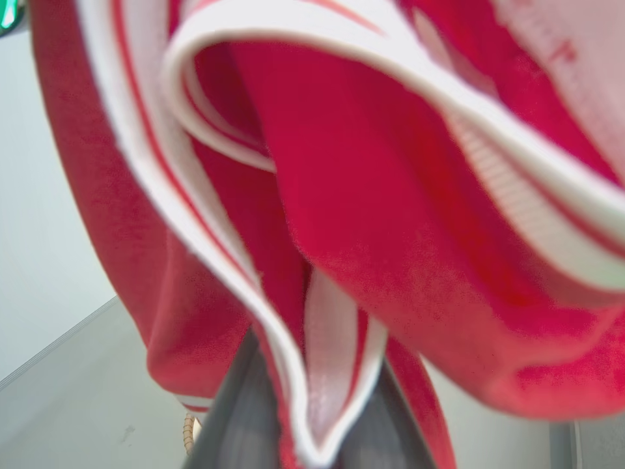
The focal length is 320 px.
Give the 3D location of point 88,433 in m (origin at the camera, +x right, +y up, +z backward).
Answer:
(-0.394, -0.351, -0.529)

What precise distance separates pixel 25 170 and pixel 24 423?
463 millimetres

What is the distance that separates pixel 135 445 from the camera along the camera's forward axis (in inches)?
20.12

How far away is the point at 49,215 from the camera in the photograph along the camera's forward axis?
544 mm

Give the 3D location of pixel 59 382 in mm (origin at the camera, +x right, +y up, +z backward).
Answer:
(-517, -304, -614)

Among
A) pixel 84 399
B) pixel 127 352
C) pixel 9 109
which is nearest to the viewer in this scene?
pixel 9 109

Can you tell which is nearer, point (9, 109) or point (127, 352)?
point (9, 109)

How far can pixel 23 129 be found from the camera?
0.485 metres

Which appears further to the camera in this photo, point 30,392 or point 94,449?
point 30,392

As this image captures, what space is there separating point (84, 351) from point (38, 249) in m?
0.273

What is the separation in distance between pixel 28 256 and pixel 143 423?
0.358 metres

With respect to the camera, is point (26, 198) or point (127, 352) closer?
point (26, 198)

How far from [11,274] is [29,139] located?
23.5 cm

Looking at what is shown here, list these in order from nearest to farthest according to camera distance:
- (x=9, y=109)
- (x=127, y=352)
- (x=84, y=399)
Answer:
(x=9, y=109) → (x=84, y=399) → (x=127, y=352)

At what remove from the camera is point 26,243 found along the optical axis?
1.717 feet

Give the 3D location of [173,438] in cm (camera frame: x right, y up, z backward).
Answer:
(-23.3, -34.3, -51.8)

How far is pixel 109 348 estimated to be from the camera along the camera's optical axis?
684 mm

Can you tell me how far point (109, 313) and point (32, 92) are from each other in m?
0.519

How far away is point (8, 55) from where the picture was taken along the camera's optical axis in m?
0.443

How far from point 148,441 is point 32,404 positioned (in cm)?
27.3

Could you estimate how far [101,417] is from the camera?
1.810 feet

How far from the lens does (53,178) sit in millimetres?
537

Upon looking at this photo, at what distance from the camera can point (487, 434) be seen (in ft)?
1.665
